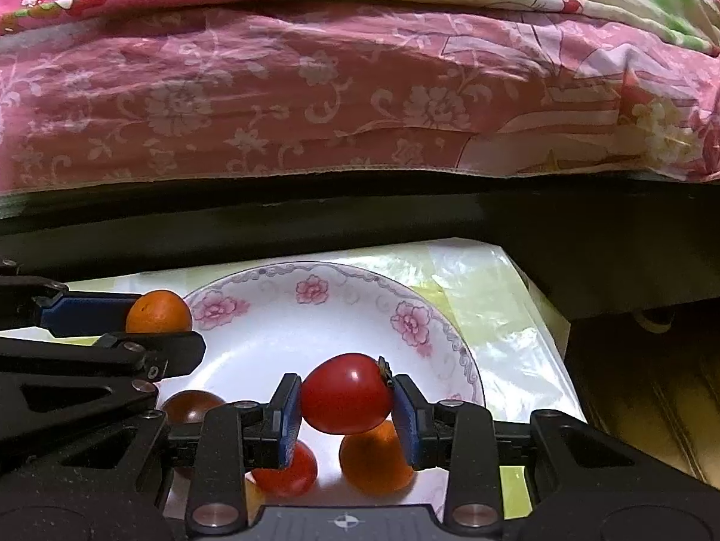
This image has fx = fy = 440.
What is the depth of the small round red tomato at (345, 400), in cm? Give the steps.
Real size ≈ 2.6 cm
Edges: (340, 354), (350, 434)
Size in the image = √((350 - 340)² + (434 - 354)²) = 81 px
Depth = focal length × real size / size in the image = 440 × 2.6 / 81 = 14.1 cm
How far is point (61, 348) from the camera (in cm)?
10.6
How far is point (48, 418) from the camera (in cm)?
7.4
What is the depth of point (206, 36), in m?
0.243
